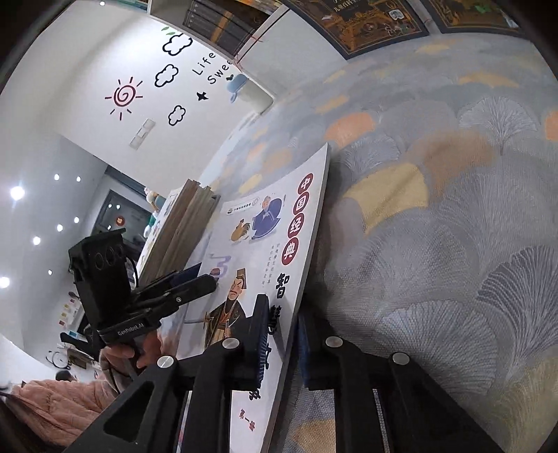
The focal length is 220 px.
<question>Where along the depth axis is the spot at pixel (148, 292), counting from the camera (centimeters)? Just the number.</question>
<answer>18.8</answer>
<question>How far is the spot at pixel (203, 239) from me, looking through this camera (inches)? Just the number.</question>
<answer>12.5</answer>
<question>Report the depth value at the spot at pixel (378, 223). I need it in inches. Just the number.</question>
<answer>4.0</answer>
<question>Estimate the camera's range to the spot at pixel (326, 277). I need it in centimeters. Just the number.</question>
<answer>11.2</answer>
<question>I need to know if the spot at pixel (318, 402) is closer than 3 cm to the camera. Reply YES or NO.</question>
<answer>NO</answer>
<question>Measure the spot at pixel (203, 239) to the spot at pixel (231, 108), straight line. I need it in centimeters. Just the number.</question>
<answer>169.1</answer>
